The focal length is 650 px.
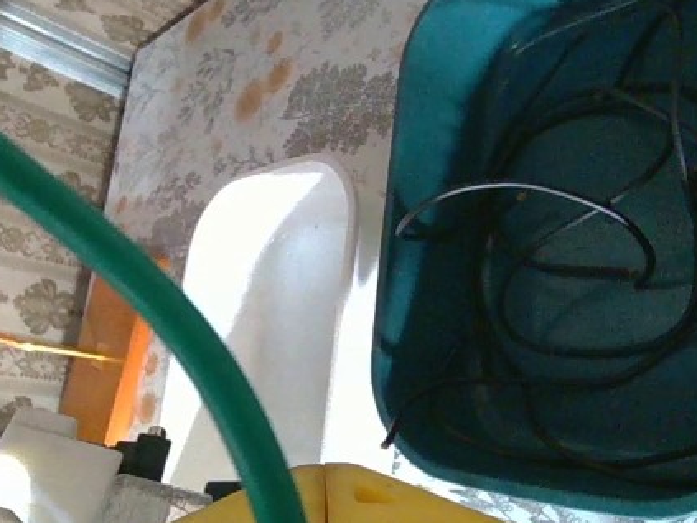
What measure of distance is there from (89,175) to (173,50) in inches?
8.55

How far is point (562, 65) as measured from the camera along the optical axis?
1.088 ft

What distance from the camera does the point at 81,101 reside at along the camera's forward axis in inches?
32.29

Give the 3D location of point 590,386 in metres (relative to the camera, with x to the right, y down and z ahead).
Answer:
(0.105, 0.055, 0.286)

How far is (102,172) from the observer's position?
2.725ft

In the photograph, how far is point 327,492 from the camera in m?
0.080

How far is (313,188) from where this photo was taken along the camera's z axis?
15.74 inches

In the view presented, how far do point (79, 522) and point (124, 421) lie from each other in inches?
18.35

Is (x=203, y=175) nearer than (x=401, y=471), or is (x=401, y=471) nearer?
(x=401, y=471)

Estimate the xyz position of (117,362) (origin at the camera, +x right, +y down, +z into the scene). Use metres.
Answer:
(-0.213, 0.093, 0.585)

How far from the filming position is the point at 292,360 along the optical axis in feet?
1.427

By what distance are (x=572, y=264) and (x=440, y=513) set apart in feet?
0.826

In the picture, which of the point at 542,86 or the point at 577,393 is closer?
the point at 577,393

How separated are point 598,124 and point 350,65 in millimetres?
213

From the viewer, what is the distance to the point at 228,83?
598 mm

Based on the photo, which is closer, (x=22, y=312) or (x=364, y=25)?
(x=364, y=25)

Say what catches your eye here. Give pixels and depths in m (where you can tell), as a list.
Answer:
- green cable [200, 353]
- teal bin [478, 73]: 0.351 m

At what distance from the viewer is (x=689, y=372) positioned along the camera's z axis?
10.24 inches
